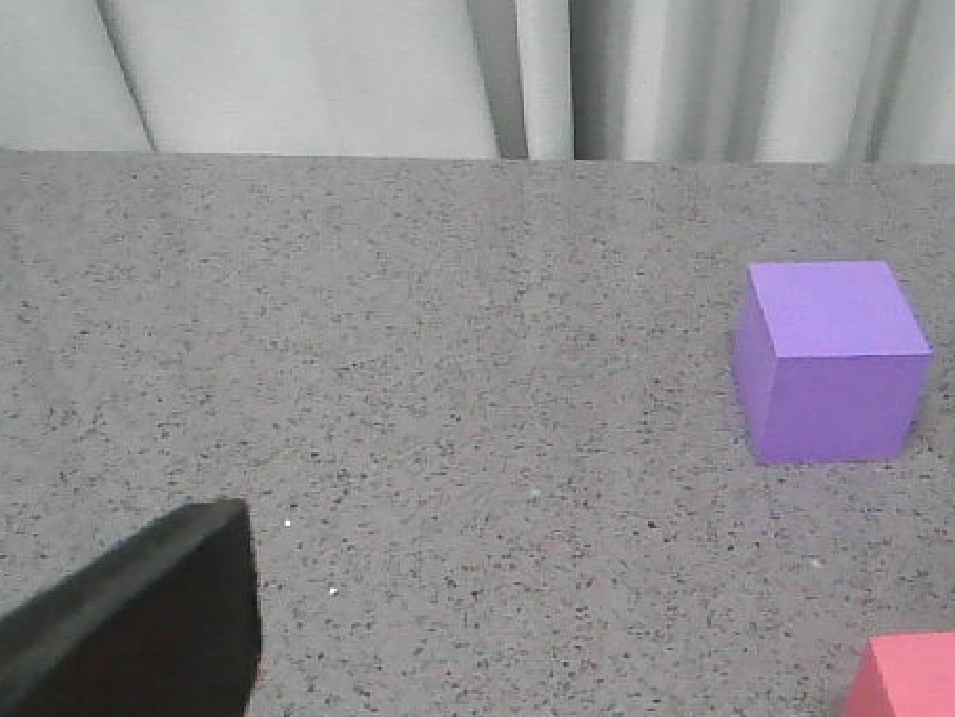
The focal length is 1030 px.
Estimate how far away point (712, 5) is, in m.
0.59
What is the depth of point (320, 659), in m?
0.35
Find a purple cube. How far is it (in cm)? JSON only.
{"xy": [831, 360], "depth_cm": 39.3}
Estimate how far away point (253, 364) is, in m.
0.46
